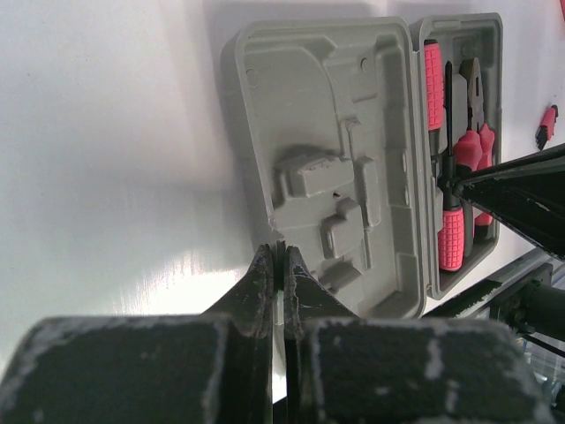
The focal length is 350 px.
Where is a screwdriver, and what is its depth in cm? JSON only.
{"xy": [452, 234], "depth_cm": 27.1}
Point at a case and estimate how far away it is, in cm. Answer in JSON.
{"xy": [327, 94], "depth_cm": 18.7}
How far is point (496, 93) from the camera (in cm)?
28.0
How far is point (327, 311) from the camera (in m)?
0.082
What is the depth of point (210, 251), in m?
0.164
